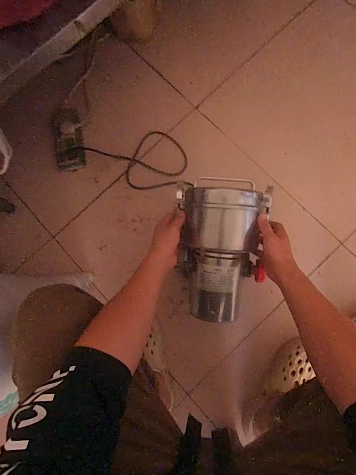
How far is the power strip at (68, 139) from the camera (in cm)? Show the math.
Endpoints: (63, 107), (72, 171)
Actual span: about 20.0 cm
Span in pixels = sqrt((72 - 63)^2 + (171 - 107)^2) = 65 px
Focal length: about 270 px
Depth = focal length * actual span / span in pixels = 270 * 20.0 / 65 = 83.1 cm
